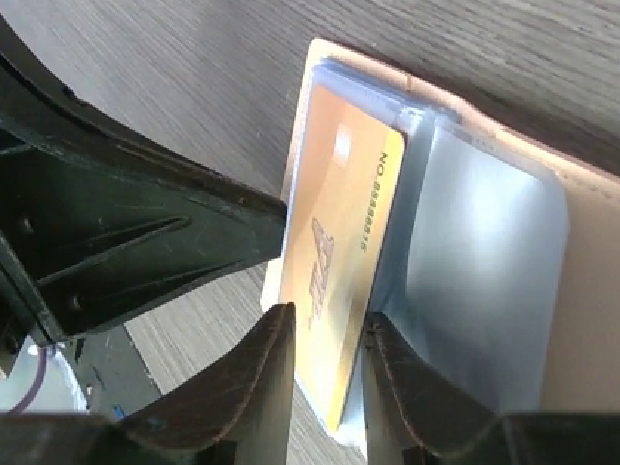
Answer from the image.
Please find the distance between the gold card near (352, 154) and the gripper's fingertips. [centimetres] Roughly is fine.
4 cm
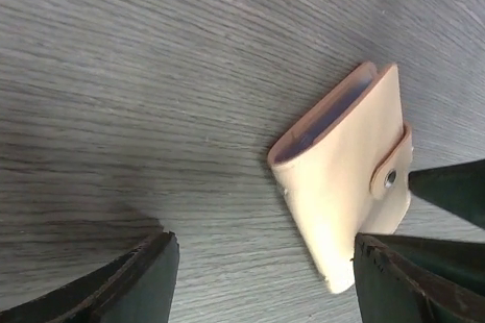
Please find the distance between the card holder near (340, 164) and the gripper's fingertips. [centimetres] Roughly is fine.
5 cm
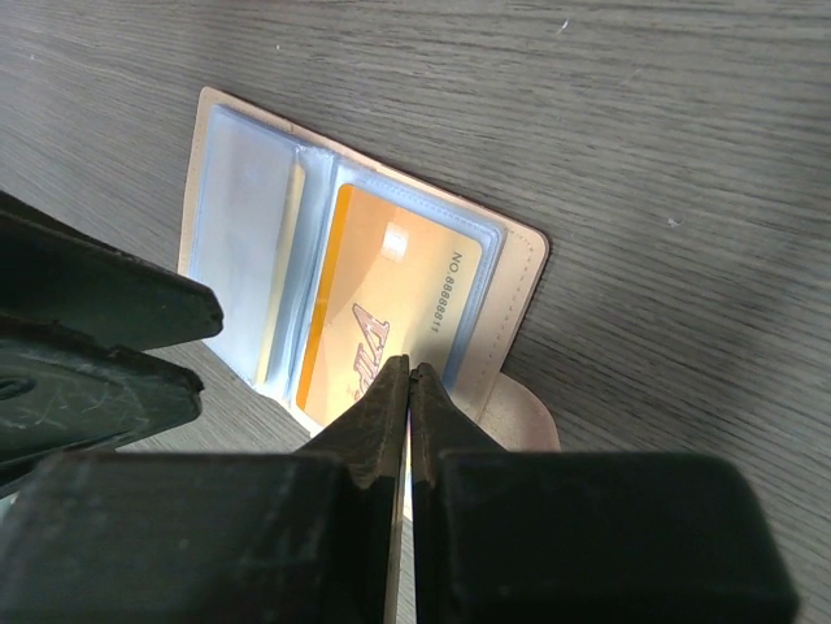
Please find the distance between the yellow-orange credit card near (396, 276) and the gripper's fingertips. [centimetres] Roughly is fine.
3 cm
